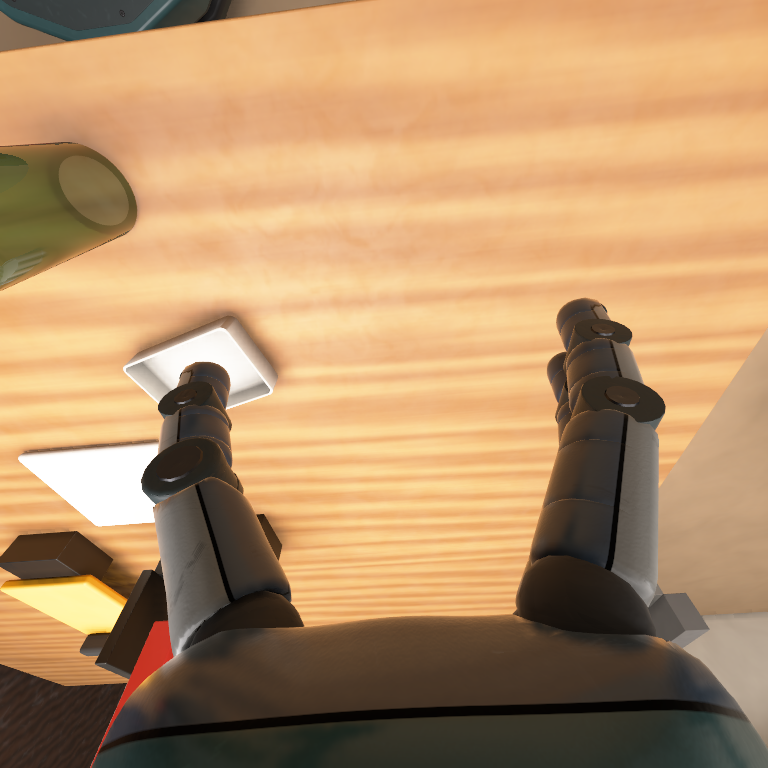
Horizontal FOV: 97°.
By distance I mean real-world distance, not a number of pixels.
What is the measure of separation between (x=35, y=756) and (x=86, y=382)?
181.2 centimetres

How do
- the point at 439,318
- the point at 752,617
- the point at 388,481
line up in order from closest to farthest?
the point at 439,318, the point at 388,481, the point at 752,617

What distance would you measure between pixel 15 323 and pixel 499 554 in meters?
0.808

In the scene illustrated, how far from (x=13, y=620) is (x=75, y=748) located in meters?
1.046

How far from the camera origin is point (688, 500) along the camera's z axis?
6.293ft

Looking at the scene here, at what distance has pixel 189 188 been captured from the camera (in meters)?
0.276

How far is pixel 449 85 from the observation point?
240mm

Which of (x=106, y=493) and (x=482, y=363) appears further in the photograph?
(x=106, y=493)

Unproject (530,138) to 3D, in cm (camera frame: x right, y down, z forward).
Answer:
(11.3, -19.0, 26.0)

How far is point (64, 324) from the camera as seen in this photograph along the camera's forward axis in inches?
13.75

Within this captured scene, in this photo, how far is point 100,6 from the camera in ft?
1.816

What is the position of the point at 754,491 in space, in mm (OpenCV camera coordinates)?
(2064, 599, 1876)

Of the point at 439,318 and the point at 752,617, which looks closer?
the point at 439,318

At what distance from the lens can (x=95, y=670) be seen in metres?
1.136

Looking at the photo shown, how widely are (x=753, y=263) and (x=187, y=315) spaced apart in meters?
0.559

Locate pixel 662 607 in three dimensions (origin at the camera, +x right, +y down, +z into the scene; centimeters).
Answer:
(126.5, 101.5, 152.9)

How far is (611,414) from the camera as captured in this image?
64 mm

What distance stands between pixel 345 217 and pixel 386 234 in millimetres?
38

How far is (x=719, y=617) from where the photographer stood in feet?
10.029

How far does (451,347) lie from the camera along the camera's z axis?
376mm

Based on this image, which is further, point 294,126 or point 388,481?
point 388,481

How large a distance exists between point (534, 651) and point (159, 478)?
0.076 metres

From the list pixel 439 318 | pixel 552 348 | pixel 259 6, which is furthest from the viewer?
pixel 259 6
